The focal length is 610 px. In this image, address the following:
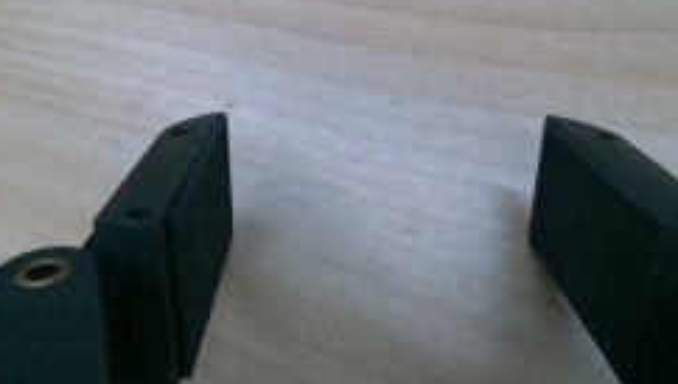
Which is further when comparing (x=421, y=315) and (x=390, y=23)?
(x=390, y=23)

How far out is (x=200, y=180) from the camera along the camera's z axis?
0.254ft

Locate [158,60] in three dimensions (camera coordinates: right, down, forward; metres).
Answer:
(-0.038, -0.028, 0.125)

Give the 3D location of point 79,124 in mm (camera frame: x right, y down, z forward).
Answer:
(-52, -14, 120)

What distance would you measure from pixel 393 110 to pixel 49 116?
2.73 inches

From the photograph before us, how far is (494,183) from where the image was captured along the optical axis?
11.4cm

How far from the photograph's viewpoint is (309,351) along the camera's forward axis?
0.103 metres

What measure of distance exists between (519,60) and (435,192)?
35 mm

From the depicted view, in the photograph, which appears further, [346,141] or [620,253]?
[346,141]

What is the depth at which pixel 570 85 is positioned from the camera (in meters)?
0.121

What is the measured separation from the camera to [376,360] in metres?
0.103

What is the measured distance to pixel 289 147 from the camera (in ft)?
0.385

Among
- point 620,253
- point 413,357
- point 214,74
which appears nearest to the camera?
point 620,253

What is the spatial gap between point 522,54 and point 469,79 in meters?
0.013

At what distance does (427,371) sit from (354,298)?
0.017 meters

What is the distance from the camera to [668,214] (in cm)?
6.7

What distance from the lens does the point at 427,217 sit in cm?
11.1

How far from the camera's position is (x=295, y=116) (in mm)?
120

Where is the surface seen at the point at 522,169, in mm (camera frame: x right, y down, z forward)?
(34, -4, 114)

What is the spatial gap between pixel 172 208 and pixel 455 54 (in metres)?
0.076

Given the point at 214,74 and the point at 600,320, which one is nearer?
the point at 600,320

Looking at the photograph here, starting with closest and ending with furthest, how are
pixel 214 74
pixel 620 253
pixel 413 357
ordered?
pixel 620 253, pixel 413 357, pixel 214 74

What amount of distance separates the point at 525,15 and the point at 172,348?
99mm
